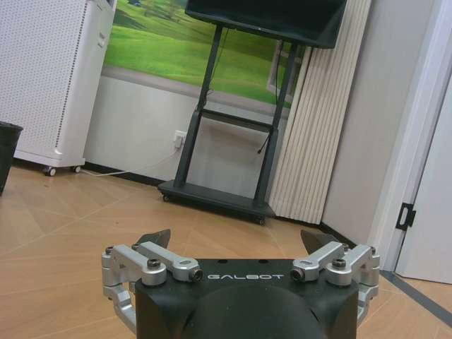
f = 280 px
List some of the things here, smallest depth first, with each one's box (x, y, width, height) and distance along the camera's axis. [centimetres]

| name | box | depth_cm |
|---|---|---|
| white door | [396, 81, 56, 203] | 126.2 |
| white air purifier | [0, 0, 117, 176] | 147.7 |
| black tv stand | [158, 25, 140, 200] | 165.2 |
| black television | [186, 0, 161, 48] | 170.4 |
| beige folding curtain | [269, 0, 102, 224] | 187.9 |
| white power plug | [173, 130, 13, 20] | 197.2 |

